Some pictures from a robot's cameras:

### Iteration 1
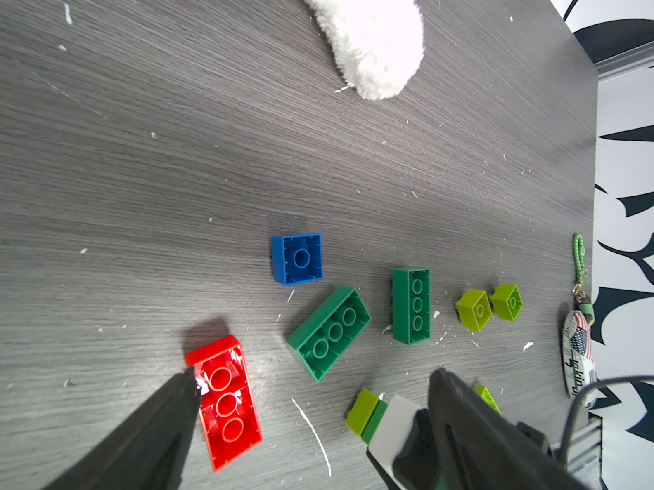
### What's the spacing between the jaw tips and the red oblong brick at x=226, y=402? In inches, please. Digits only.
4.0


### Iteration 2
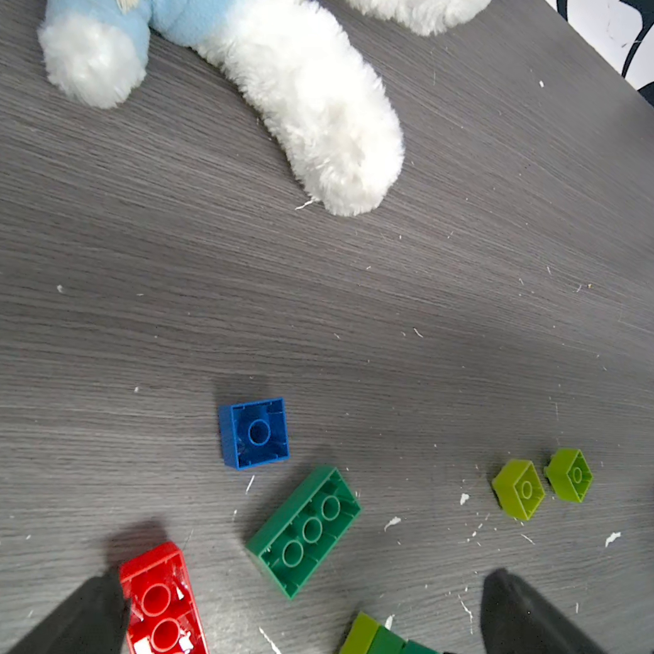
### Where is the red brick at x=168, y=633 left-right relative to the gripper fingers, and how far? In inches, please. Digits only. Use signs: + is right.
-2.3

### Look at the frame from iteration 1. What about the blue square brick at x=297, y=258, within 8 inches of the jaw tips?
Yes

